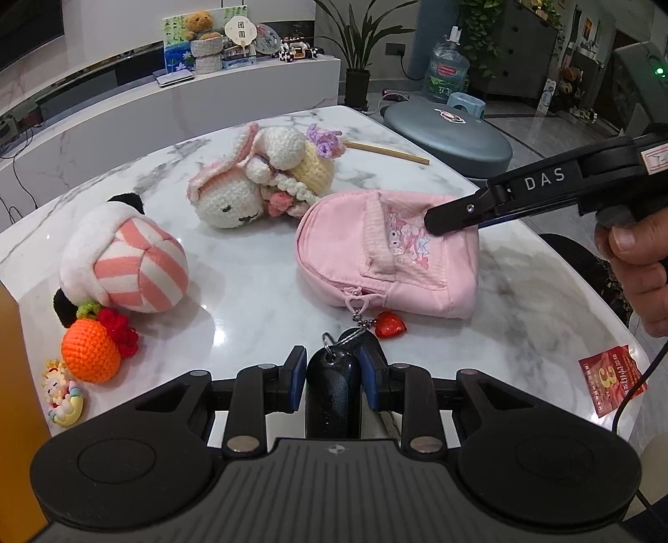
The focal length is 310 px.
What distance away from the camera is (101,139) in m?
0.848

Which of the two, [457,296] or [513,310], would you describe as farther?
[513,310]

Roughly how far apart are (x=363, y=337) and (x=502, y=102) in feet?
9.630

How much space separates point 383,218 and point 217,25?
139.9cm

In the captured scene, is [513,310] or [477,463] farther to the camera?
[513,310]

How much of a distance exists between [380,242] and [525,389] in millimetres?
143

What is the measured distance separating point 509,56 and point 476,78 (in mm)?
404

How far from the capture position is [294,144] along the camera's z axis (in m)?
0.209

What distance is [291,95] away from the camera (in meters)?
1.225

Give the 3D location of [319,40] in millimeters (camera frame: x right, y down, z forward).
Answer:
(-88, -1251, 1284)

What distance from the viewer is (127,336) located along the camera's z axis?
159 mm

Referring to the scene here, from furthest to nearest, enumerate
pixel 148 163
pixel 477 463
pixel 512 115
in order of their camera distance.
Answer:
1. pixel 512 115
2. pixel 148 163
3. pixel 477 463

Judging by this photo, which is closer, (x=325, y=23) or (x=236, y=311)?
(x=236, y=311)

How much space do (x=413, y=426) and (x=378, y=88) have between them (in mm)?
2102

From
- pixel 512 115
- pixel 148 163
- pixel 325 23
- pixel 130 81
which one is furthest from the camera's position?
pixel 512 115

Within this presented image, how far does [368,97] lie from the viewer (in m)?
1.652

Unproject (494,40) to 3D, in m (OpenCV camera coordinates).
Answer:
(1.131, -1.700, 1.512)

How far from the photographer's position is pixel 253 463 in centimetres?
5.4

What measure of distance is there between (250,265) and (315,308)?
0.062 m

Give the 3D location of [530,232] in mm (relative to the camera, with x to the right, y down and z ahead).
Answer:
(212, -51, 289)

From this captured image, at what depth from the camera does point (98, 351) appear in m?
0.139

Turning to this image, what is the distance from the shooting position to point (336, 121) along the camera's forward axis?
417 mm

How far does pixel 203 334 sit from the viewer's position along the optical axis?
0.190 m
